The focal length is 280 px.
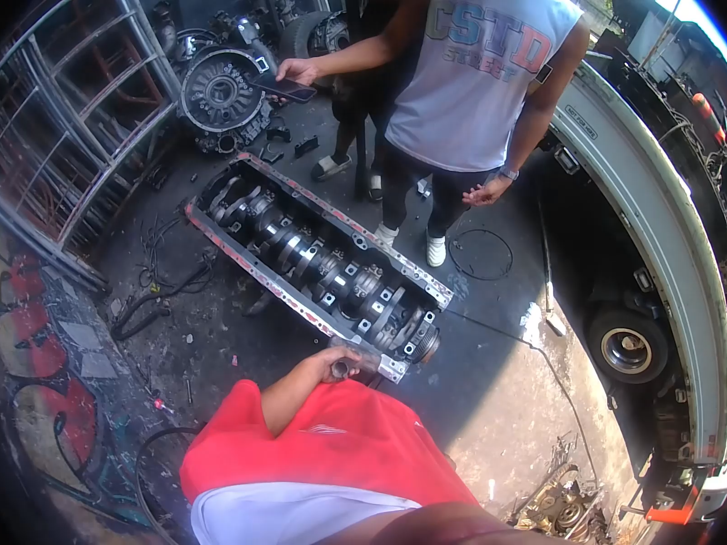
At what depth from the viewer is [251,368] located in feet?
4.112

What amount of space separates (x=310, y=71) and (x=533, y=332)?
1746 mm

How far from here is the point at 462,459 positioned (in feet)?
4.079

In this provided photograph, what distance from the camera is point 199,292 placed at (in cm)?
131.3

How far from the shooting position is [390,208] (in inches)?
55.64

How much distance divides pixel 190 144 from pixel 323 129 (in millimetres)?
935

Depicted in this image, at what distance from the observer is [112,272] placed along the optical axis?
4.121 ft

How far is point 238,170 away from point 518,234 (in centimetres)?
167.6

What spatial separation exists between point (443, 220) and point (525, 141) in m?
0.645

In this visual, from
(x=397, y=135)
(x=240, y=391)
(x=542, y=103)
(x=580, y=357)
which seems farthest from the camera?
(x=580, y=357)

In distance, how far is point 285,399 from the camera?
453 millimetres

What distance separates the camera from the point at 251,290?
54.15 inches

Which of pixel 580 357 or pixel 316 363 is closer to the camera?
pixel 316 363

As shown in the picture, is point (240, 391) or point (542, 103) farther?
point (542, 103)

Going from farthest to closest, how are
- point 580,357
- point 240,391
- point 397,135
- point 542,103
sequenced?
point 580,357, point 397,135, point 542,103, point 240,391

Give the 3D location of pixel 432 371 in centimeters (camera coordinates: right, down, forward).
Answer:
(36.4, 52.1, 138.5)

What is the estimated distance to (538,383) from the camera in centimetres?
140.1

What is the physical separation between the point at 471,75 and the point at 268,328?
4.362 ft

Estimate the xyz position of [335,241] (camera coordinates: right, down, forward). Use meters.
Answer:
(-0.107, -0.117, 1.053)

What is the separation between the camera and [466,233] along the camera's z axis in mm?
1612

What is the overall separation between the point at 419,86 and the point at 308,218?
2.107 feet

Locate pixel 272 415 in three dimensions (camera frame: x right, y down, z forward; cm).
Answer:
(-16.1, 25.2, 43.0)
